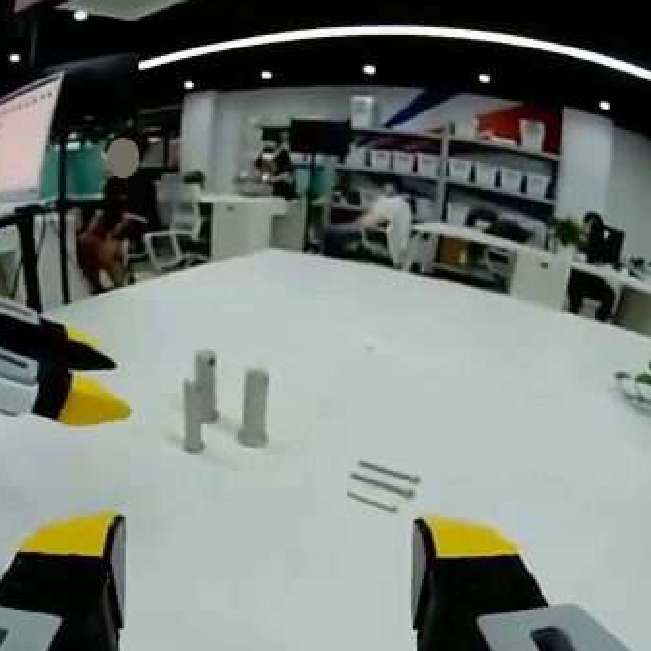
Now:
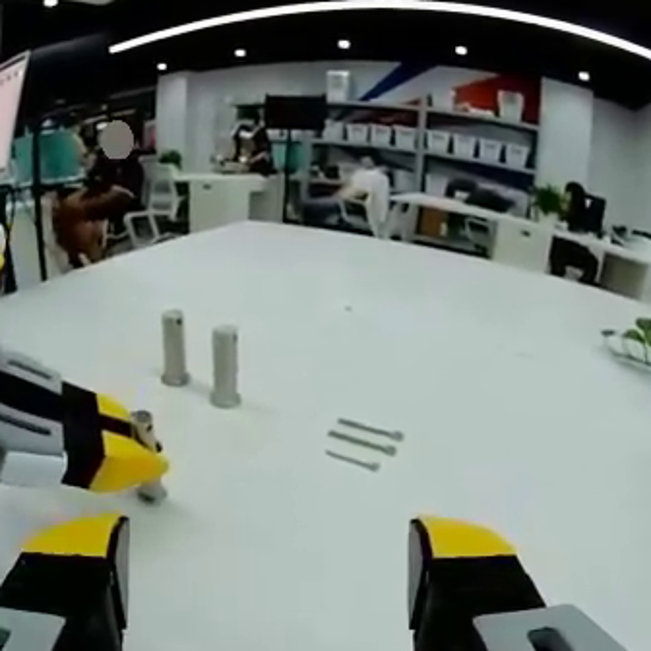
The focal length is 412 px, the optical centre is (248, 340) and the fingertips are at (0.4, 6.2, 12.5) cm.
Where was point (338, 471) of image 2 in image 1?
[358, 513]
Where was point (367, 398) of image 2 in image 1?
[386, 437]
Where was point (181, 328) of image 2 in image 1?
[213, 368]
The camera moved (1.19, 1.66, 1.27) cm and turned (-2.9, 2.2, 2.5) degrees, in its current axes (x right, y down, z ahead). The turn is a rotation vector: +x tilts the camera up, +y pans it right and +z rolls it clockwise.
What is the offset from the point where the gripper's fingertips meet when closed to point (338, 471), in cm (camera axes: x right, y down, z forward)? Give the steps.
Same point in image 1: (358, 513)
Lens distortion: too large to triangulate
Estimated depth ≈ 26.2 cm
Right of the camera ≈ 6.0 cm
Down from the camera ≈ 8.8 cm
Offset = (right, down, depth) - fingertips = (6.0, 8.8, 26.2) - (0.4, 6.2, 12.5) = (5.6, 2.6, 13.7) cm
Between the fingers? no
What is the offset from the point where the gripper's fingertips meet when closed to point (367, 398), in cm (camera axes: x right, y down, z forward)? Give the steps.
Same point in image 1: (386, 437)
Lens distortion: too large to triangulate
Estimated depth ≈ 34.5 cm
Right of the camera ≈ 10.3 cm
Down from the camera ≈ 5.0 cm
Offset = (right, down, depth) - fingertips = (10.3, 5.0, 34.5) - (0.4, 6.2, 12.5) = (9.9, -1.2, 22.0) cm
Between the fingers? no
